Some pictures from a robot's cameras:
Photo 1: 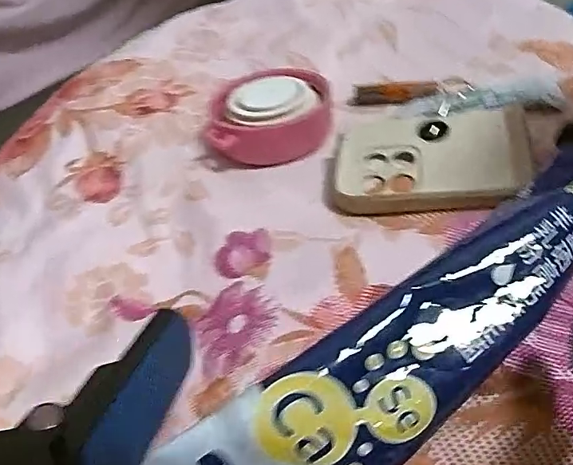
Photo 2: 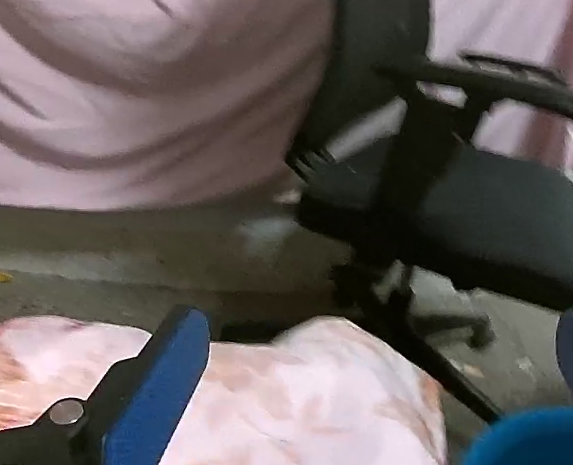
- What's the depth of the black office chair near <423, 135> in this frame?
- I'd say 48.7 cm.
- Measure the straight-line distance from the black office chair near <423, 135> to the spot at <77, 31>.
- The distance is about 70.9 cm.
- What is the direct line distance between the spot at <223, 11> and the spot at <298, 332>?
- About 70.4 cm.
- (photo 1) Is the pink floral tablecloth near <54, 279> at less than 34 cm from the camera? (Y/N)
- Y
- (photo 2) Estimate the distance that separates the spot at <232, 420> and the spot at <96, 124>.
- I get 79.8 cm.
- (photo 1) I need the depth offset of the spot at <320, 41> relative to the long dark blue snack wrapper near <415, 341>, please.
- About 16.0 cm.
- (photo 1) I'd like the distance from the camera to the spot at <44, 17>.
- I'd say 83.2 cm.
